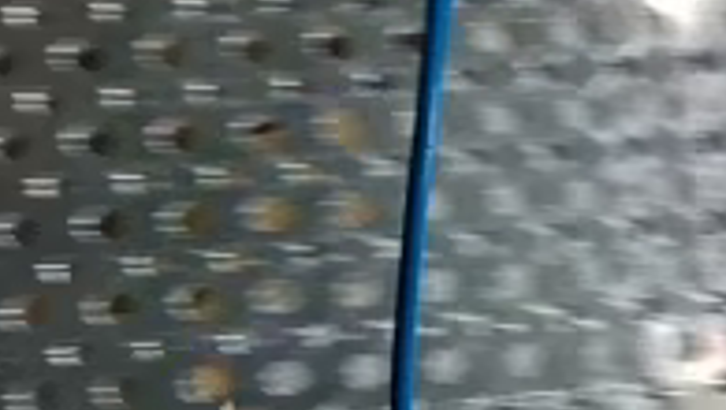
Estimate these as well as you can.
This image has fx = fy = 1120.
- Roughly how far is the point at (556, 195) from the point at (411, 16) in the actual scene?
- 0.056 m
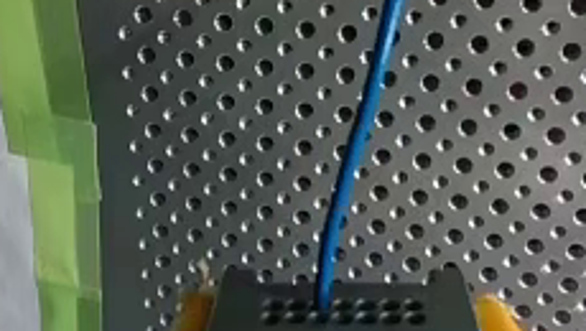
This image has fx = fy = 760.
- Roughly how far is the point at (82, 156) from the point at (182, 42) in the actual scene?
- 0.090 m
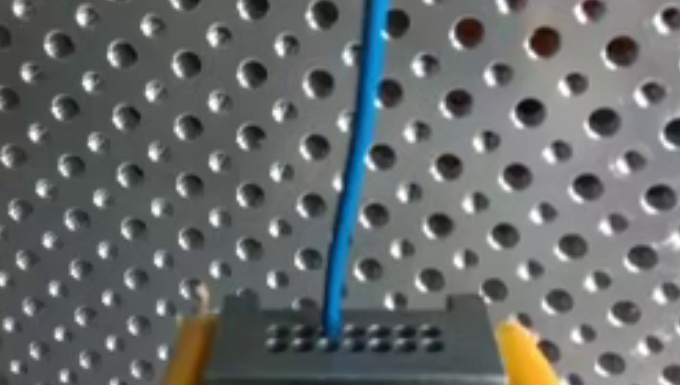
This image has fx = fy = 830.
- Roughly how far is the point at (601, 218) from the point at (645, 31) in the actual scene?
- 0.056 m
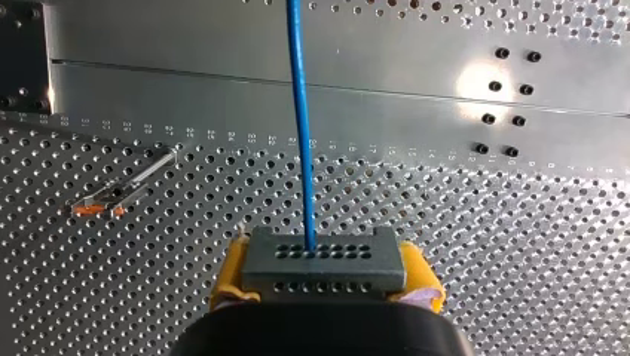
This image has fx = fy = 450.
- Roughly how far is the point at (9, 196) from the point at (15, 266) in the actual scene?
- 0.078 m
